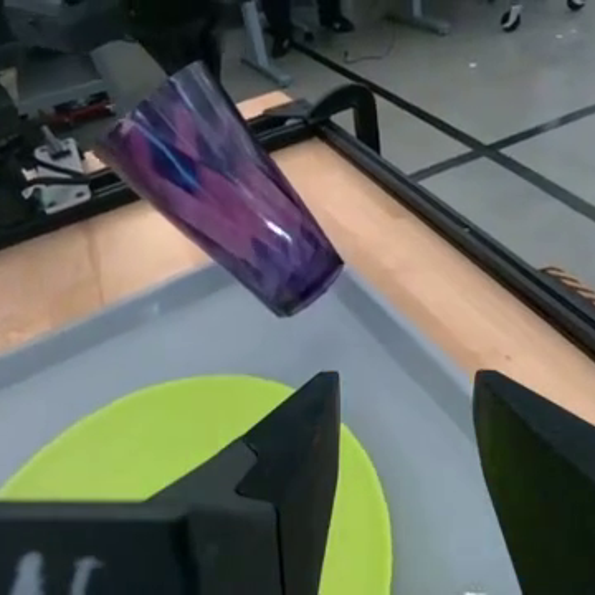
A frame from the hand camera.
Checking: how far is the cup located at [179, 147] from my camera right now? 30.7 centimetres
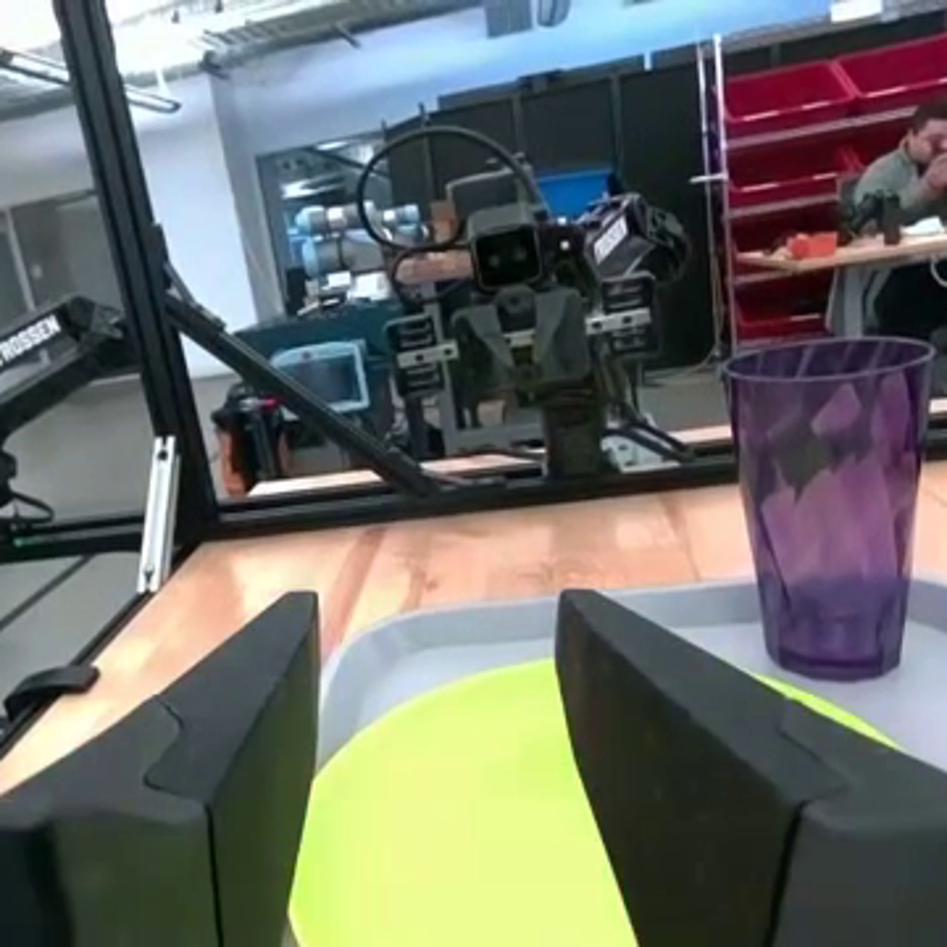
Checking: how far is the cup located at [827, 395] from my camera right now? 38.7 centimetres
